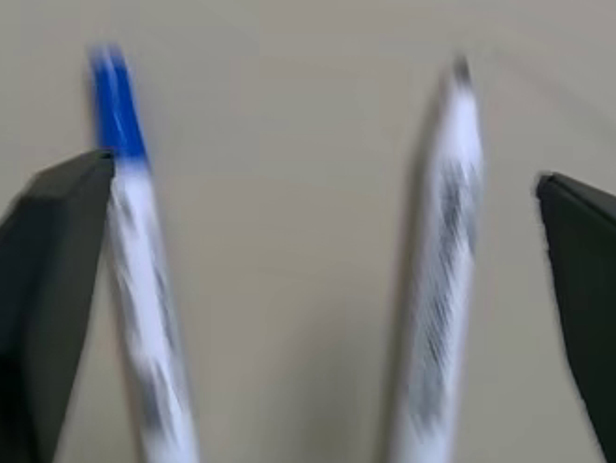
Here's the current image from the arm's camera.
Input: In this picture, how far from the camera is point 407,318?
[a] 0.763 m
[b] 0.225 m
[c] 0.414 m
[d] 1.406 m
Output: [b] 0.225 m
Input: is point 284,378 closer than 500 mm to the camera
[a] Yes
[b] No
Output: [a] Yes
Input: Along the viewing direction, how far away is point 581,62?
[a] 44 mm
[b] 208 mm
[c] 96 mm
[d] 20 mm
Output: [b] 208 mm
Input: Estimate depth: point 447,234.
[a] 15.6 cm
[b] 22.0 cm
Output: [b] 22.0 cm
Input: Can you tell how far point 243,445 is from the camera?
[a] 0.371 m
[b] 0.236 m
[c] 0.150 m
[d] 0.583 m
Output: [b] 0.236 m
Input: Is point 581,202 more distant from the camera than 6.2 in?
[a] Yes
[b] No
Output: [b] No
